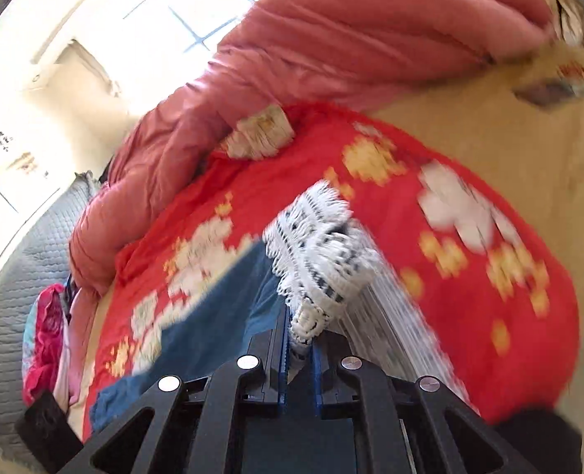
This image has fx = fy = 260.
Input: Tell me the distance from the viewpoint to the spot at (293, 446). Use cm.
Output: The spot at (293, 446) sits about 13.2 centimeters away.
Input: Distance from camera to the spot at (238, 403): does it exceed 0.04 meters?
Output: Yep.
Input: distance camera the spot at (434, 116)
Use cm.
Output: Its depth is about 29.0 centimeters.
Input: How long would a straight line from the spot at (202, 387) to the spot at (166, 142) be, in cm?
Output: Approximately 72.8 centimeters.
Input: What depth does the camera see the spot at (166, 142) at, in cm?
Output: The spot at (166, 142) sits about 63.3 centimeters away.
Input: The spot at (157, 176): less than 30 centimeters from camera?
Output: Nope.
